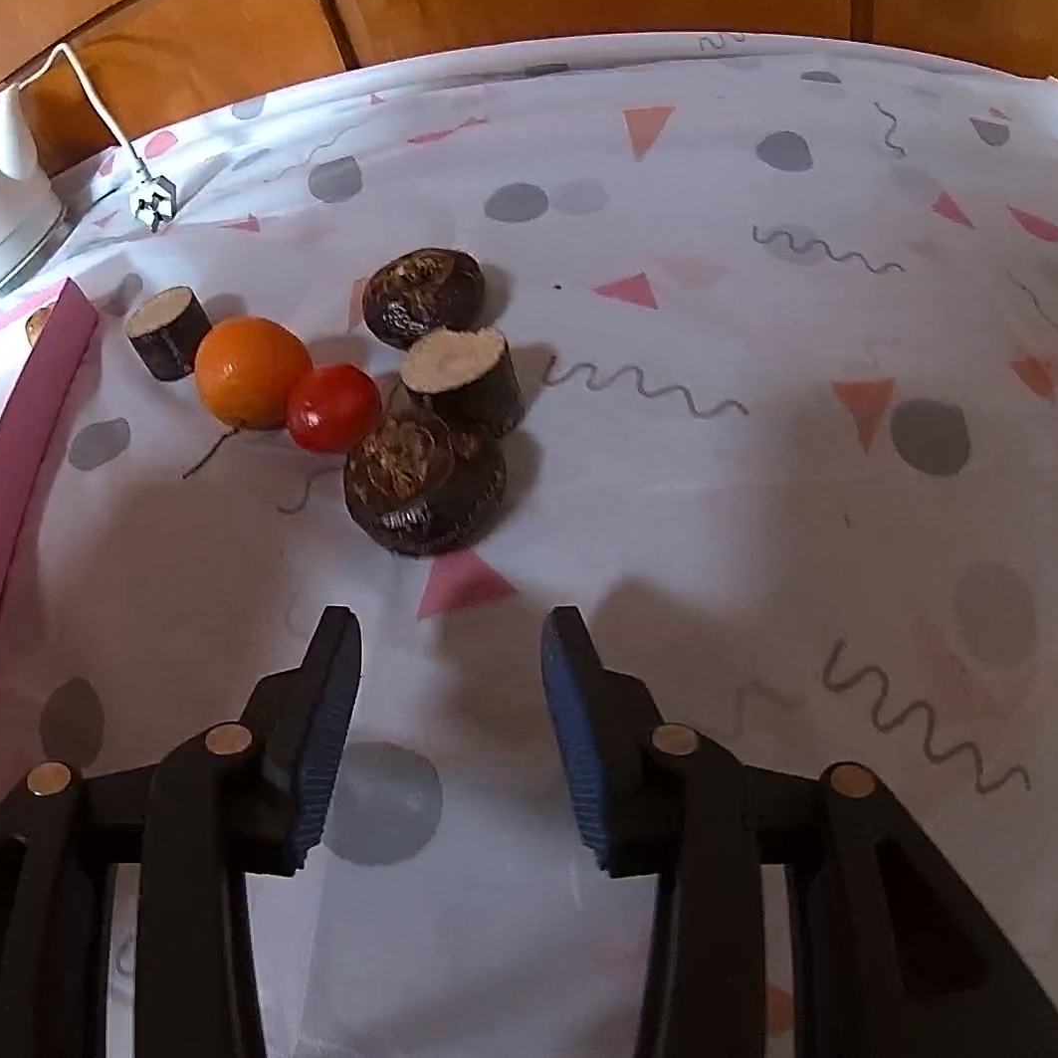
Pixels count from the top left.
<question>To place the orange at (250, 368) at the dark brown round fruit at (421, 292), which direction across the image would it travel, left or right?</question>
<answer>Right</answer>
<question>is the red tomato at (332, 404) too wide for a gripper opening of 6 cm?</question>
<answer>No</answer>
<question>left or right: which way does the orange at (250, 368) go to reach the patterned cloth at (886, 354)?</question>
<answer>Right</answer>
